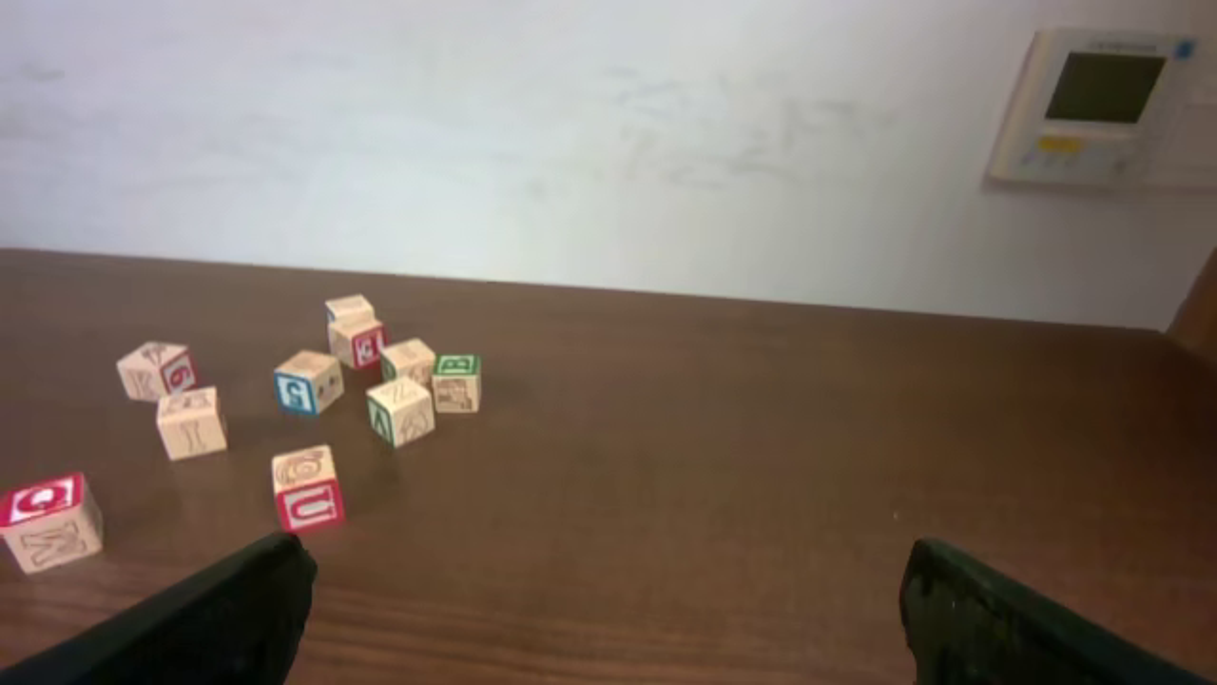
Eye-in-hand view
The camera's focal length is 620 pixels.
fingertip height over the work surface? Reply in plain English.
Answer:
The fingertips are 18.3 centimetres off the work surface.
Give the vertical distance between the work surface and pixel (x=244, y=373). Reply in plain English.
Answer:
Pixel (x=244, y=373) is 0.0 centimetres above the work surface.
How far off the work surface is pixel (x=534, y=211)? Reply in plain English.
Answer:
Relative to the work surface, the height of pixel (x=534, y=211) is 7.7 centimetres.
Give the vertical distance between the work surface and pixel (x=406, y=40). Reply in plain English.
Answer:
Measured up from the work surface, pixel (x=406, y=40) is at 22.2 centimetres.
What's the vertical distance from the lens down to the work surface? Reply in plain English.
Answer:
The camera is 25.8 centimetres above the work surface.
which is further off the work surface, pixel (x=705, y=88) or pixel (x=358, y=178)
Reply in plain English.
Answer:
Of pixel (x=705, y=88) and pixel (x=358, y=178), pixel (x=705, y=88) is higher.
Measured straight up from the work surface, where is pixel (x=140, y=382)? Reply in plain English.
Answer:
Relative to the work surface, the height of pixel (x=140, y=382) is 1.6 centimetres.
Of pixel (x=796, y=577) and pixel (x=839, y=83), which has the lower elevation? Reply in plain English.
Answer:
Of pixel (x=796, y=577) and pixel (x=839, y=83), pixel (x=796, y=577) is lower.
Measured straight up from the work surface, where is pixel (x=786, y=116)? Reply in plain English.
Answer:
Measured up from the work surface, pixel (x=786, y=116) is at 18.1 centimetres.
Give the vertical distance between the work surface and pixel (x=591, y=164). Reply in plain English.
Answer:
Relative to the work surface, the height of pixel (x=591, y=164) is 12.6 centimetres.
